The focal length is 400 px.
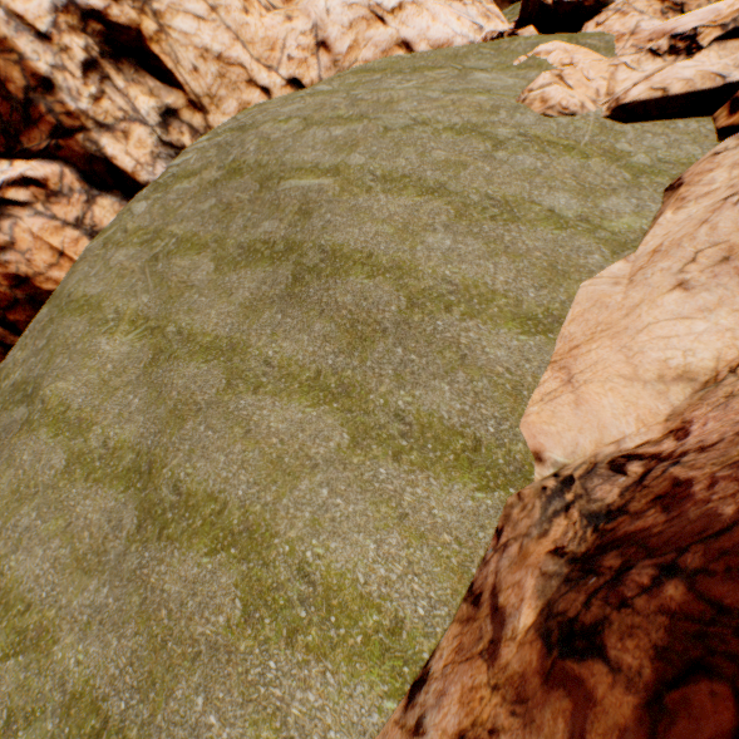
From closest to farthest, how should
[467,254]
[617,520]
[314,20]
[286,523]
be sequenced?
[617,520]
[286,523]
[467,254]
[314,20]

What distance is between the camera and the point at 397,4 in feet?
68.6

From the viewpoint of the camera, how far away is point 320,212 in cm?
1084

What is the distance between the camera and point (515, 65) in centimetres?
1542

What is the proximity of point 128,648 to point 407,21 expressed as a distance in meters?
27.1

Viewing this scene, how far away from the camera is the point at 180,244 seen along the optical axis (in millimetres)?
12938

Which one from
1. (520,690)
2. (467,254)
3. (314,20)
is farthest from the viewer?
(314,20)

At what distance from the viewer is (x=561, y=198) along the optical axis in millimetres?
9693

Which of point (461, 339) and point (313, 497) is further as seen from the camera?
point (461, 339)

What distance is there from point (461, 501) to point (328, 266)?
20.0 ft

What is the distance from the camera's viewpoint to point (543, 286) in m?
8.27

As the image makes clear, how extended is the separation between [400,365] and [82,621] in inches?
276

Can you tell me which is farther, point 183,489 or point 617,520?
point 183,489

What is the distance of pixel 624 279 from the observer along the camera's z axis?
779 centimetres

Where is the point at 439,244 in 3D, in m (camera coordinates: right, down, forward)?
(1.61, -2.87, 9.28)

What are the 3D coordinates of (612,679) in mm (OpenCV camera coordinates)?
(1725, 2200, 2826)

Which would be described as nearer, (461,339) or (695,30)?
(461,339)

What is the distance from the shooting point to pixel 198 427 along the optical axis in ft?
26.8

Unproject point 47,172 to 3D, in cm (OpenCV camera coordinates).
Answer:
(-1251, -762, 1560)

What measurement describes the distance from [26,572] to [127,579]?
8.88 feet

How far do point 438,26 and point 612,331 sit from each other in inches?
876

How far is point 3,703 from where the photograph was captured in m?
6.20

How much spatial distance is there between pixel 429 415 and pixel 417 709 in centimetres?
411
